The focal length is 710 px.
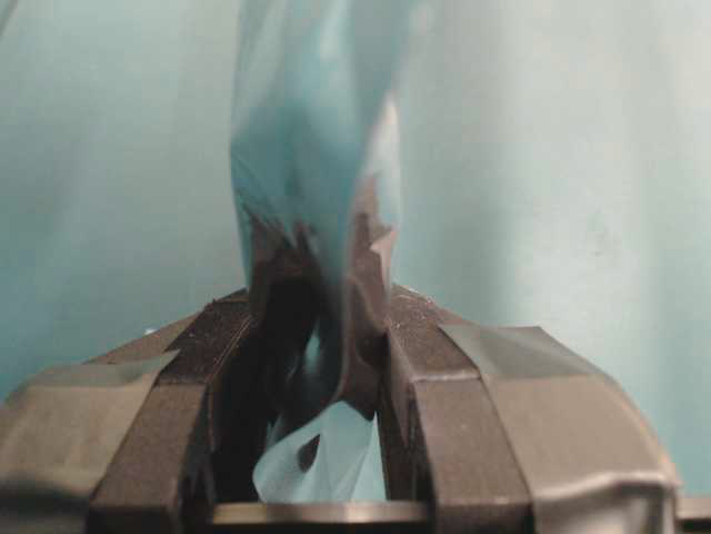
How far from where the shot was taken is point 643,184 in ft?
0.79

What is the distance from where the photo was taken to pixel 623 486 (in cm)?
6.6

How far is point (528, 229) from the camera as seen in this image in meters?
0.23

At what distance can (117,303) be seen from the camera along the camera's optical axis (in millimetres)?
210

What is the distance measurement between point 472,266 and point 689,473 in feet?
0.28

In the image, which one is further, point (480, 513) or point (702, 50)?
point (702, 50)

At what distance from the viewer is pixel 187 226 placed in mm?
222

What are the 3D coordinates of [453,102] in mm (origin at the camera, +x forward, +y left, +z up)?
(249, -39, 56)

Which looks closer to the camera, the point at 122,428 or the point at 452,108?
the point at 122,428

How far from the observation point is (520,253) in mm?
227

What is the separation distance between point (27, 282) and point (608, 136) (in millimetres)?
198

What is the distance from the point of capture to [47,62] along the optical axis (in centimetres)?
24.2

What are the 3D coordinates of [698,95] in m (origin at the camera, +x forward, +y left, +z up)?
(0.258, -0.131, 0.061)

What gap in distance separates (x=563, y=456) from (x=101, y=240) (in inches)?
7.02

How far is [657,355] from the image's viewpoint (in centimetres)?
21.5

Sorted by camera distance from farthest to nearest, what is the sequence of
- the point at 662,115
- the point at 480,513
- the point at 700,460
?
the point at 662,115 > the point at 700,460 > the point at 480,513

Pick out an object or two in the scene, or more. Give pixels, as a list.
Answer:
- bag (316, 166)

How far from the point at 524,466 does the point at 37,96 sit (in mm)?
220
